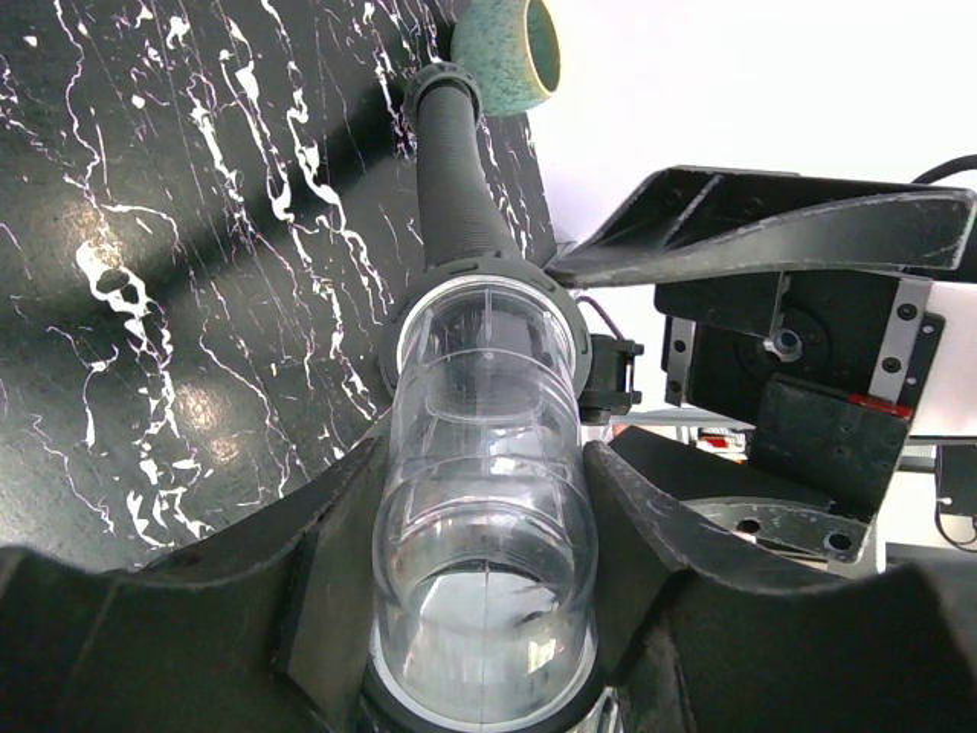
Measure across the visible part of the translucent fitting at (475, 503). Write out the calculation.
True size: about 4.1 cm
Edges: (382, 503), (588, 503)
Apparent size = 588 - 382 = 206 px
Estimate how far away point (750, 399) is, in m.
0.25
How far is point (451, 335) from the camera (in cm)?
15.8
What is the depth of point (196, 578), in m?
0.06
